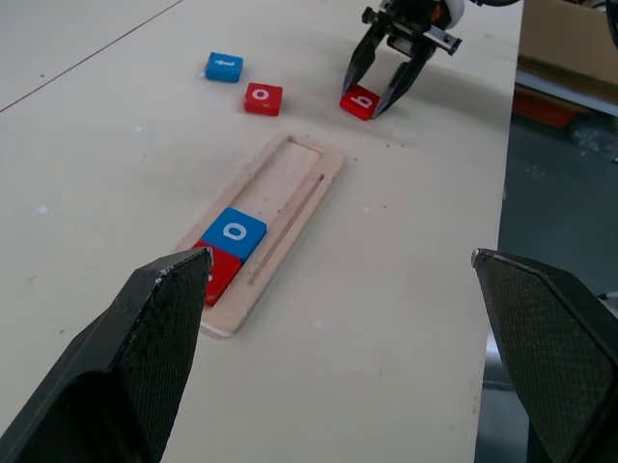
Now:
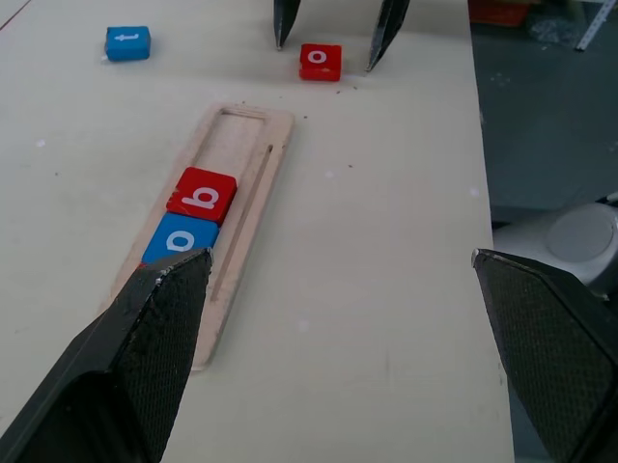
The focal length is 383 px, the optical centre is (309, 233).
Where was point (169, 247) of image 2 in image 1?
[225, 234]
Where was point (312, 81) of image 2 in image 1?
[367, 131]
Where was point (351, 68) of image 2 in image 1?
[402, 128]
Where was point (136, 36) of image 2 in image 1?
[232, 63]
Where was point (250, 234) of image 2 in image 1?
[291, 240]
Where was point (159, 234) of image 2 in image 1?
[219, 222]
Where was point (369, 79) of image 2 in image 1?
[414, 140]
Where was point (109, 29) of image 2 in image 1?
[212, 53]
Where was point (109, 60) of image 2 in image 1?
[206, 77]
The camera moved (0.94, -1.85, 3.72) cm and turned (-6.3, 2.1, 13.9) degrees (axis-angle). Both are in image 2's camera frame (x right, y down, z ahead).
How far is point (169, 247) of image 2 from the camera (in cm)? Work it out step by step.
Match in image 1: (225, 234)
Lens distortion: small
Corrected for the turn = (225, 234) rotated by (6.3, -2.1, -13.9) degrees = (208, 214)
Disparity in x = 208 − 169 = 39 px
Pixels from centre = 208 − 309 = -101 px
Depth = (focal length × move right − pixels from centre × move ahead) ÷ disparity = (383 × 0.94 − (-101) × 3.72) ÷ 39 = (360.02 − (-375.72)) ÷ 39 = 735.74 ÷ 39 = 18.9 cm
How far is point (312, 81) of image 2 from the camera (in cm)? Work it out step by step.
Match in image 1: (367, 131)
Lens distortion: small
Corrected for the turn = (367, 131) rotated by (6.3, -2.1, -13.9) degrees = (323, 75)
Disparity in x = 323 − 312 = 11 px
Pixels from centre = 323 − 309 = 14 px
Depth = (focal length × move right − pixels from centre × move ahead) ÷ disparity = (383 × 0.94 − 14 × 3.72) ÷ 11 = (360.02 − 52.08) ÷ 11 = 307.94 ÷ 11 = 28.0 cm
